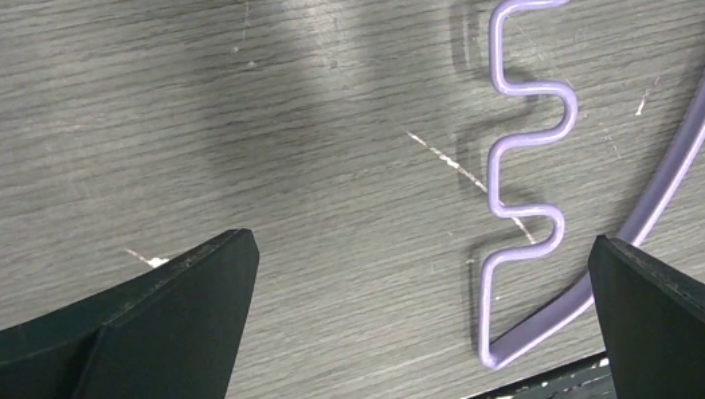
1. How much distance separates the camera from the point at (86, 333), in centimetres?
8.7 cm
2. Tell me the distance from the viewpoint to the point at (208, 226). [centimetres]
20.8 cm
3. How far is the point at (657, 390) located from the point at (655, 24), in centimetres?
16.2 cm
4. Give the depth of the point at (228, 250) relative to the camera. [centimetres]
13.6 cm
